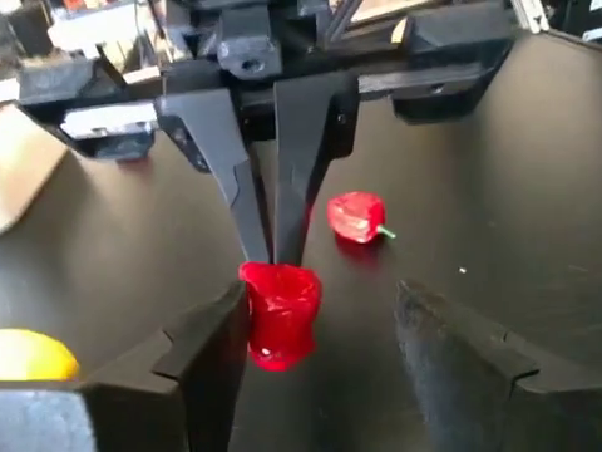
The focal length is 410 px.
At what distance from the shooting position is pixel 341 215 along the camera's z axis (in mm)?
256

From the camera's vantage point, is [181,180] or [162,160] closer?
[181,180]

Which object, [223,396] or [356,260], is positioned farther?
[356,260]

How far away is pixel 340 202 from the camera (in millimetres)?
261

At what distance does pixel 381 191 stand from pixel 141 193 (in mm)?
213

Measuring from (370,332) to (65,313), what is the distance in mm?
197

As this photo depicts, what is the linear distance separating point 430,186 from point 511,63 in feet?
0.746

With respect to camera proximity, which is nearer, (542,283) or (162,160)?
(542,283)

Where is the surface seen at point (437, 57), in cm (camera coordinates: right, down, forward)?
(4.9, -6.0, 14.7)

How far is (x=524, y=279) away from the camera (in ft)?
0.706

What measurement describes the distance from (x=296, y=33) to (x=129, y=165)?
0.317m

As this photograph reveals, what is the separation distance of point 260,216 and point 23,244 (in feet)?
0.973

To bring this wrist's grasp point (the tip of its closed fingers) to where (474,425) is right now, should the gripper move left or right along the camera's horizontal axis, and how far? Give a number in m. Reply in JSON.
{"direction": "right", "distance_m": 0.023}

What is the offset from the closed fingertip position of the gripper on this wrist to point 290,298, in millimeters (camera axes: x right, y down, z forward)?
(-10, -1, -1)

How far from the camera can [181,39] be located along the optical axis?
14.5 centimetres

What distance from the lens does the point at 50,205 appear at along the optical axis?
379 millimetres

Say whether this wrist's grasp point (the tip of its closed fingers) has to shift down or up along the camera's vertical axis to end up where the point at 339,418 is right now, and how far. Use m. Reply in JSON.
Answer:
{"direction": "down", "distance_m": 0.064}

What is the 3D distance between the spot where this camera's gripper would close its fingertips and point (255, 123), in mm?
83

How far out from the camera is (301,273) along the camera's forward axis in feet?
0.385

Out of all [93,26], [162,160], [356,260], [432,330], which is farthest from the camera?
[93,26]

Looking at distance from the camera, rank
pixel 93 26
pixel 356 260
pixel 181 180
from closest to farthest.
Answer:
1. pixel 356 260
2. pixel 181 180
3. pixel 93 26

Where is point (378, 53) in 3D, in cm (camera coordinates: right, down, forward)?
(2.8, -6.3, 14.8)

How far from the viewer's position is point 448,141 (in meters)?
0.332

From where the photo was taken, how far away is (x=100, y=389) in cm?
3.5

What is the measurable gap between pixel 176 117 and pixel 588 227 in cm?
23.2

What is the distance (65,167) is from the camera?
1.436ft

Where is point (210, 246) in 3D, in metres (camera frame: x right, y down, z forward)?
(-0.064, 0.015, 0.286)
